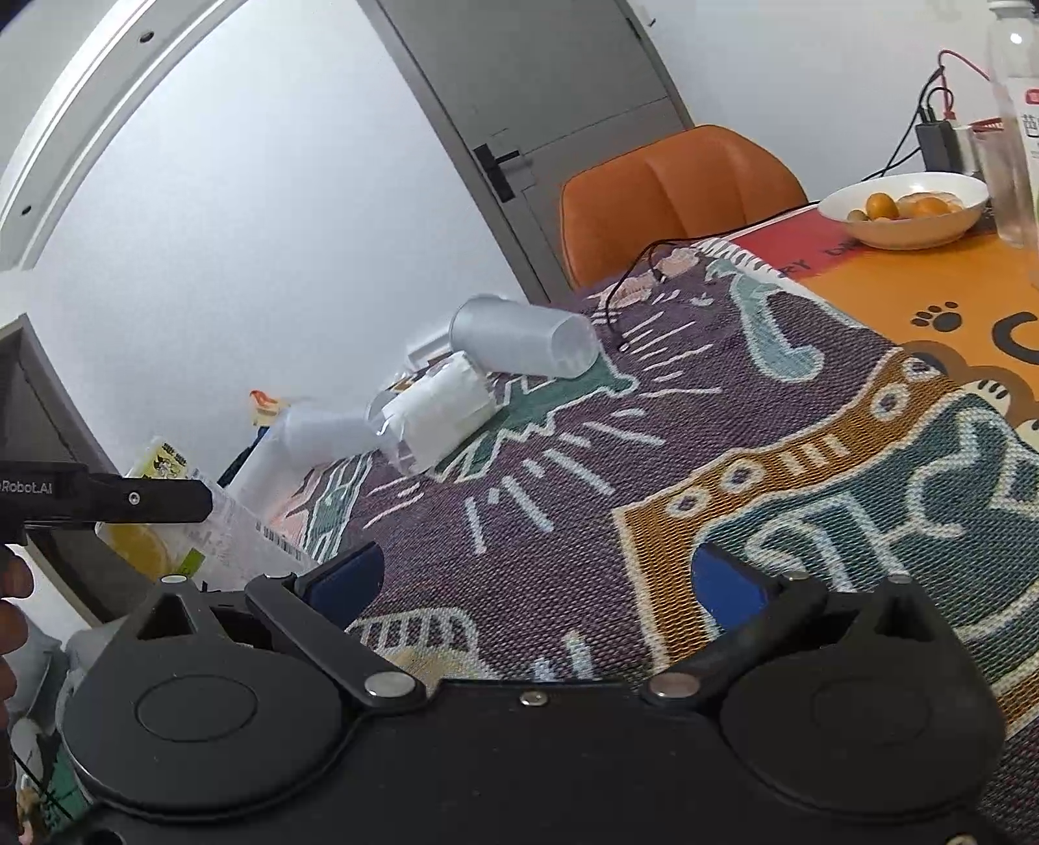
<question>What's the minimum gripper opening that fits around the cup near (506, 335)?</question>
<answer>0.062 m, roughly.</answer>
<question>What's the distance to the cup near (506, 335) from the camera position?</question>
<answer>0.421 m, roughly.</answer>
<question>Please compute the straight-line distance between the cup near (506, 335) and the patterned cloth near (755, 424).</question>
<answer>Around 0.246 m.</answer>
